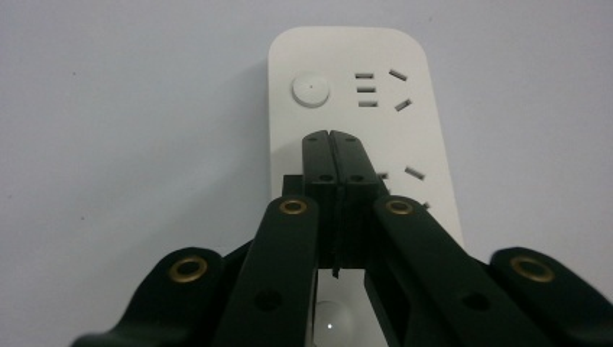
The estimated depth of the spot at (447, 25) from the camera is 0.185 m.
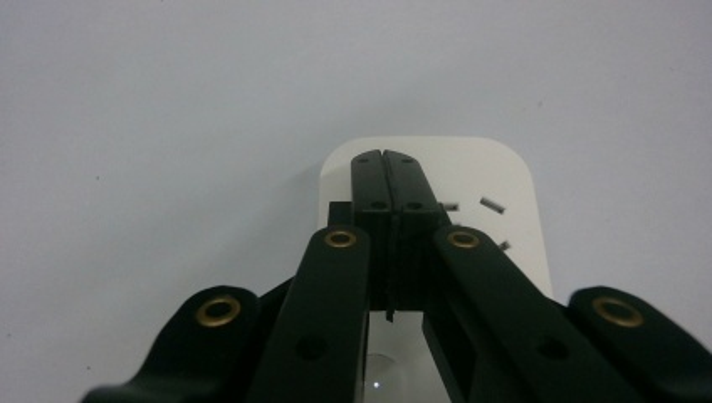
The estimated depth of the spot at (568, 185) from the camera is 0.152 m.
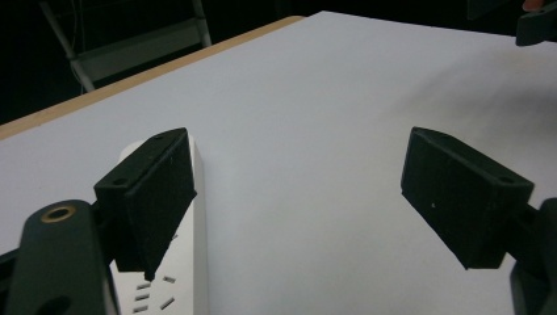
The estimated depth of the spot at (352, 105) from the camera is 0.352 m.
